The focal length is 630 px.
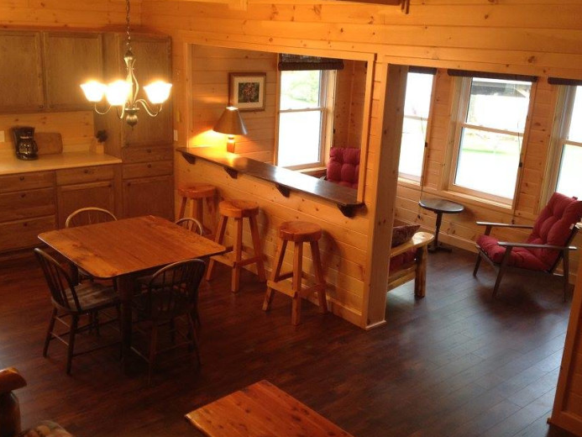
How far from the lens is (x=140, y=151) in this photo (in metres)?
6.43

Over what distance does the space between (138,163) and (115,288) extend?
2222 mm

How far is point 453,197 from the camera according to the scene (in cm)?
694

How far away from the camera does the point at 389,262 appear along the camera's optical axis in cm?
493

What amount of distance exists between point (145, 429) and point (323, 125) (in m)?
5.06

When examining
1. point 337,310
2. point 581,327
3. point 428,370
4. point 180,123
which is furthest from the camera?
point 180,123

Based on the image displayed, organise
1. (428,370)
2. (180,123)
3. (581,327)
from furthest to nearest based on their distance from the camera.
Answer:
(180,123), (428,370), (581,327)

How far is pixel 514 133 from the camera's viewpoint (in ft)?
21.2

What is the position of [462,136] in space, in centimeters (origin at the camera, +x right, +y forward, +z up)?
(189, 690, 90)

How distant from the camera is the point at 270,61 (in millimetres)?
6848

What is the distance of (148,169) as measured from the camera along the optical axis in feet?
21.4

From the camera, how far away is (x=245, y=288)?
5.51 meters

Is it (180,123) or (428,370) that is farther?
(180,123)

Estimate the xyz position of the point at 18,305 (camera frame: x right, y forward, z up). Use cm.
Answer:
(-215, 500, -69)

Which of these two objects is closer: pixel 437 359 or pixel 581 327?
pixel 581 327

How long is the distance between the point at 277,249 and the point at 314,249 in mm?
551

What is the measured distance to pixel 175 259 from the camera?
4030mm

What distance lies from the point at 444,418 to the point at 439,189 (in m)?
3.77

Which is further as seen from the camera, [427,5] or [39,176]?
[39,176]

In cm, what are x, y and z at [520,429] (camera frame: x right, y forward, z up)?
(134, 367, -123)

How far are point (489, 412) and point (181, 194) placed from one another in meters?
3.41

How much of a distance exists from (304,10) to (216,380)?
9.30ft

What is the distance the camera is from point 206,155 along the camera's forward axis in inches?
246
